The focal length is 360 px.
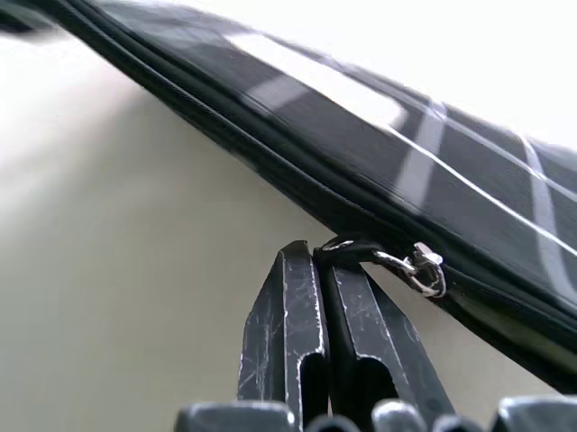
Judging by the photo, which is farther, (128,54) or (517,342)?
(128,54)

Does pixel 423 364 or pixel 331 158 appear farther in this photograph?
pixel 331 158

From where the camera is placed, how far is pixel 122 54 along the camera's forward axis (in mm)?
106

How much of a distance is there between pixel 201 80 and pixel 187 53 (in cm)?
1.6

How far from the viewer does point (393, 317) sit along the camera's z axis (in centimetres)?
6.6

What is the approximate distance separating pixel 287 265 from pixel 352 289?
1.5 centimetres

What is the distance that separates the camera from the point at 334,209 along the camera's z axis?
0.276 ft

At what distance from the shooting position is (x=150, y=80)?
0.103 metres

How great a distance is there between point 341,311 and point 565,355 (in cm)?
4.6

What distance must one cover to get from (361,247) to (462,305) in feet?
0.082

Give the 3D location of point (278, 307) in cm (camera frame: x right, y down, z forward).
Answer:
(-0.1, 1.7, 6.7)

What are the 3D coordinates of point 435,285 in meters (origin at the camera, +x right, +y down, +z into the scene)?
(0.031, 0.015, 0.073)

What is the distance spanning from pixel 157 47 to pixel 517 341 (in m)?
0.119

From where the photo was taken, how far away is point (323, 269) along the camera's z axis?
79 mm

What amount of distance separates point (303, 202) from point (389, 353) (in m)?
0.042

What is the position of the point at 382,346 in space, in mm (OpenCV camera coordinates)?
(17, 22, 60)

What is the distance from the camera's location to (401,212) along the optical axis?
3.05 inches

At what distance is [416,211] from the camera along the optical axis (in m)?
0.078

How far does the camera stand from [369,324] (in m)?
0.064

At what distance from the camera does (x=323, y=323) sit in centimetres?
6.4

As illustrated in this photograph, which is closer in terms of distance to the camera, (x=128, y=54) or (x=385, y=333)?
(x=385, y=333)
